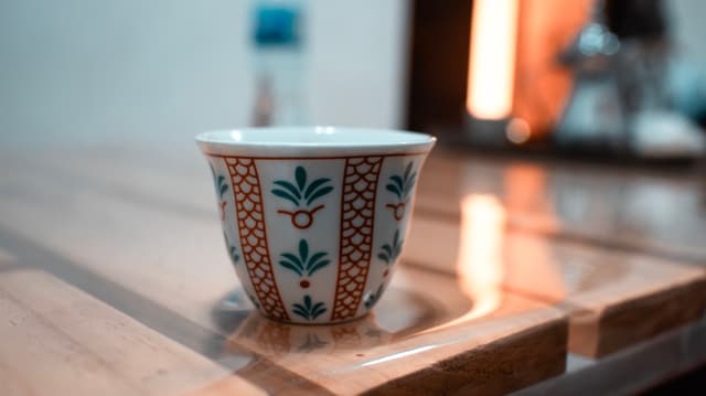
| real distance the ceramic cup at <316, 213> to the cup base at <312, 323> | 0.034 m. |
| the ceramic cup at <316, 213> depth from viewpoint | 0.301 m. |
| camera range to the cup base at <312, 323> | 0.312 m. |
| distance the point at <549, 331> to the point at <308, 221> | 0.080 m. |
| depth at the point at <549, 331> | 0.318 m. |
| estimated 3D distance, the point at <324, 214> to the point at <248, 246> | 0.026 m. |
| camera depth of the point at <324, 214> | 0.301 m. |
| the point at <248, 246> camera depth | 0.310 m. |
